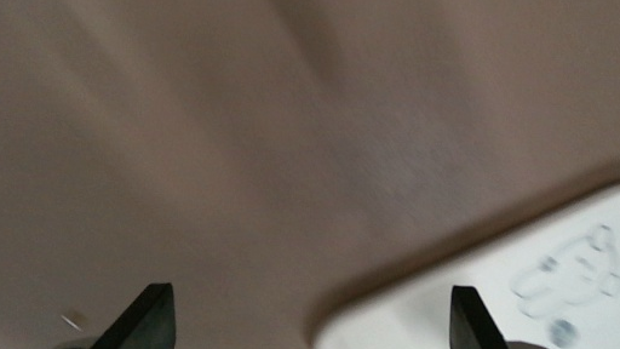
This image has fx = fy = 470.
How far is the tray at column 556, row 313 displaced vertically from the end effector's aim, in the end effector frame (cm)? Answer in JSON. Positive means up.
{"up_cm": -6.0}

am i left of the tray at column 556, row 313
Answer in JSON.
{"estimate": true}

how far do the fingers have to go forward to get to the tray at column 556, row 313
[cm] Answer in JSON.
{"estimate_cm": 12.4}

